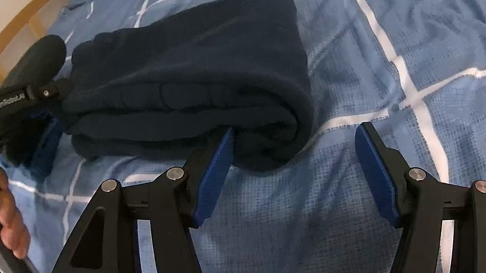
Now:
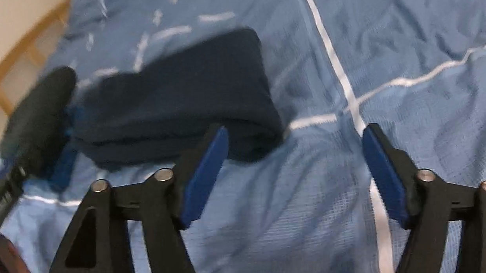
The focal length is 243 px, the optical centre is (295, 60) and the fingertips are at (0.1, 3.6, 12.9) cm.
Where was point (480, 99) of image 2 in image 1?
out of view
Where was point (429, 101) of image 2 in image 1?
out of view
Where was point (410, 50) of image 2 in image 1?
[472, 32]
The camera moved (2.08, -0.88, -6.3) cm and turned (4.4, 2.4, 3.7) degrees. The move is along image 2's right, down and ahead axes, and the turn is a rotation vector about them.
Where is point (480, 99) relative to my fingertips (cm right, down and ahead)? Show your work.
In image 1: out of view, so can't triangulate
Depth: about 15.8 cm
Right of the camera: about 15.6 cm
Down from the camera: about 3.3 cm
From the fingertips = (right, down, depth) - fingertips = (15.6, 3.3, 15.8) - (0.1, 3.6, 12.9) = (15.5, -0.3, 2.9) cm
Between the fingers? no
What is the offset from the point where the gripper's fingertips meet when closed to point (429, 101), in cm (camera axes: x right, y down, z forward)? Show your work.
In image 1: out of view, so can't triangulate
Depth: about 17.8 cm
Right of the camera: about 11.1 cm
Down from the camera: about 3.4 cm
From the fingertips = (right, down, depth) - fingertips = (11.1, 3.4, 17.8) - (0.1, 3.6, 12.9) = (11.0, -0.2, 4.9) cm
Between the fingers? no
